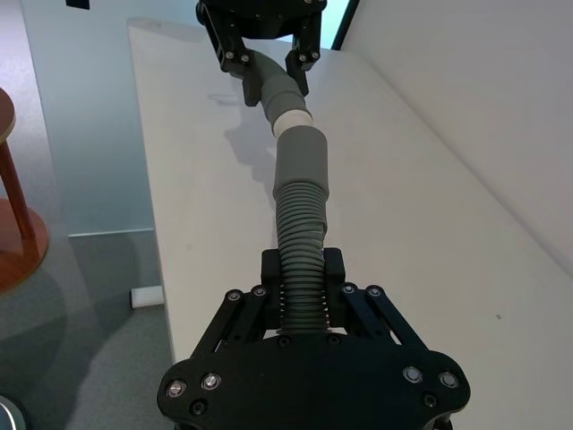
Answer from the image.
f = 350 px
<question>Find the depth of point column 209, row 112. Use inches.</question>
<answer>18.5 inches</answer>
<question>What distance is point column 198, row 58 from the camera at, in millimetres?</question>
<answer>574 millimetres</answer>
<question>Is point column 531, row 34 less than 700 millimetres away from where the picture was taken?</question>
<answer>yes</answer>
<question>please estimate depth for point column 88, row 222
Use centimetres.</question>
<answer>131.5 centimetres</answer>
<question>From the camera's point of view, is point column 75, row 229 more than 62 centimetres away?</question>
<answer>yes</answer>
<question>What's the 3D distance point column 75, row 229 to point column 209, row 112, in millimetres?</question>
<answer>1134 millimetres</answer>
